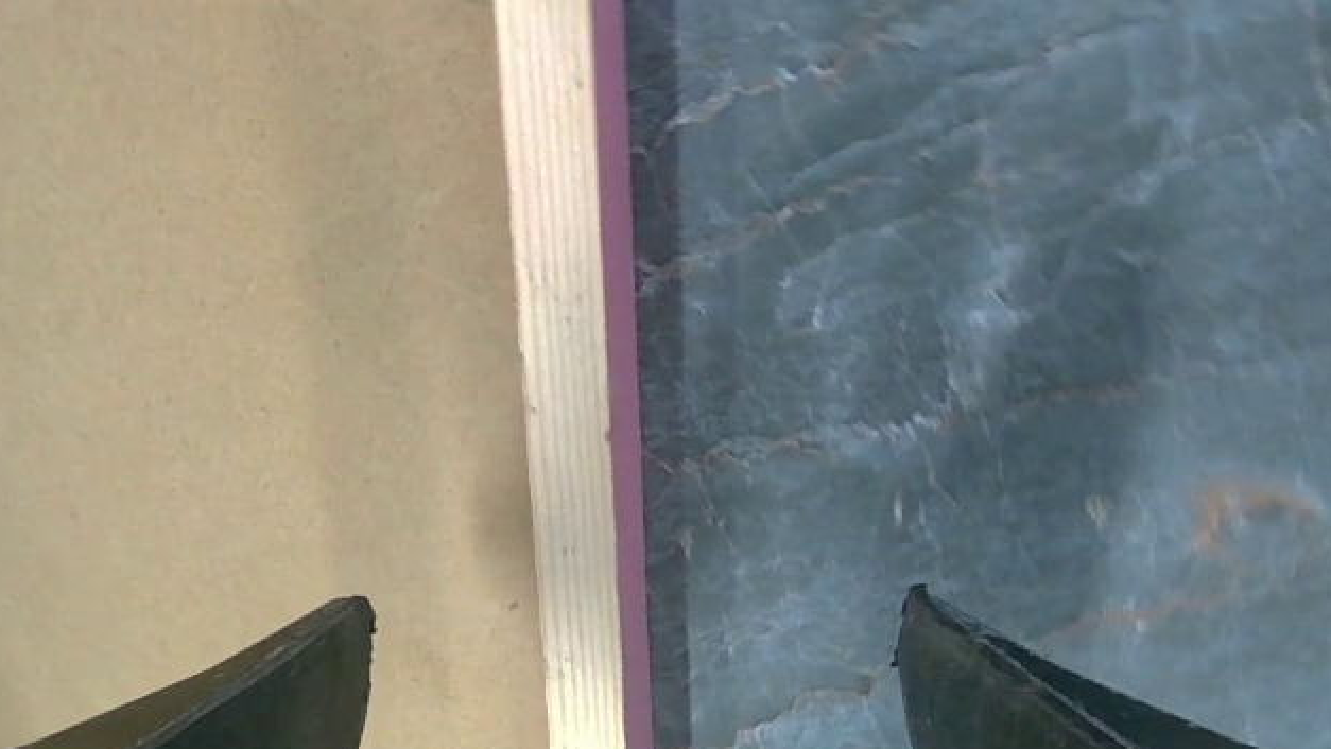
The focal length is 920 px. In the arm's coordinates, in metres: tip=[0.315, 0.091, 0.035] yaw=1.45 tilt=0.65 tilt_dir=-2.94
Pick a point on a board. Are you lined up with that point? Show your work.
Board: at (109, 319)
Where the gripper would land if lowered vertically: (658, 576)
Offset right in the picture ≈ -0.116 m
Offset up in the picture ≈ 0.044 m
Picture right, in the arm's axes = (cos(yaw), sin(yaw)) = (cos(1.45), sin(1.45)) = (0.121, 0.993)
Picture up, in the arm's axes = (-sin(yaw), cos(yaw)) = (-0.993, 0.121)
Move = offset right × picture right + offset up × picture up = -0.116 × (0.121, 0.993) + 0.044 × (-0.993, 0.121) = (-0.058, -0.110) m
Target = tip + move = (0.315, 0.091) + (-0.058, -0.110) = (0.257, -0.019) m
Distance to move = √((-0.058)² + (-0.110)²) = 0.124 m
Lined up (within 0.02 m)? 0.124 ≥ 0.02, so no
